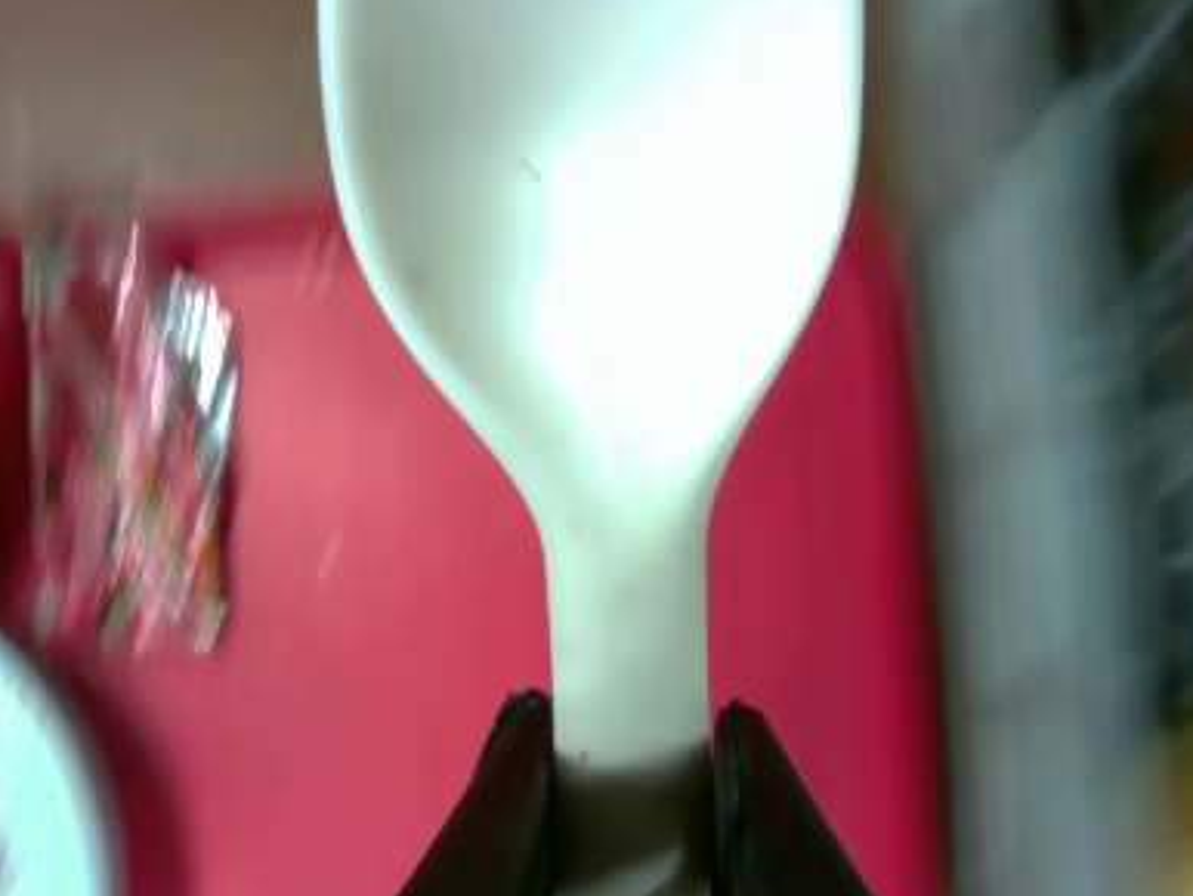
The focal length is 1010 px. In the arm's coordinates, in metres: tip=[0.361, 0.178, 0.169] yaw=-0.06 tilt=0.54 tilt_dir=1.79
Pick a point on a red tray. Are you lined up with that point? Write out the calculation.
Red tray: pixel (292, 746)
Going straight down, the gripper lands at: (628, 756)
Error right in the image ~ -0.128 m
Error up in the image ~ -0.051 m
Image right, in the arm's axes = (cos(yaw), sin(yaw)) = (cos(-0.06), sin(-0.06)) = (0.998, -0.060)
Image up, in the arm's axes = (-sin(yaw), cos(yaw)) = (0.060, 0.998)
Move = error right * image right + error up * image up = -0.128 * (0.998, -0.060) + (-0.051) * (0.060, 0.998) = (-0.131, -0.043) m
New position = tip + move = (0.361, 0.178) + (-0.131, -0.043) = (0.230, 0.135) m
Distance to move = sqrt((-0.131)**2 + (-0.043)**2) = 0.138 m
Lined up (within 0.02 m)? 0.138 >= 0.02, so no
